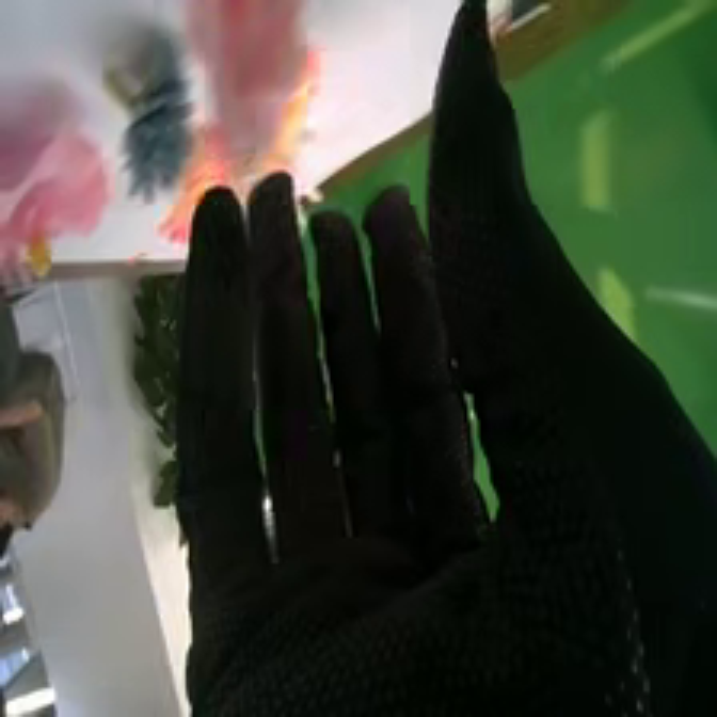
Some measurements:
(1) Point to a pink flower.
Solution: x=56, y=184
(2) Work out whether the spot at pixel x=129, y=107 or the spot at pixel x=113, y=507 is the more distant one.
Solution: spot at pixel x=113, y=507
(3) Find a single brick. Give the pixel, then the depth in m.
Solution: not in this picture
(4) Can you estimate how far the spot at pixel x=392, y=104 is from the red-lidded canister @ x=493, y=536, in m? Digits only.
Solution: not in frame
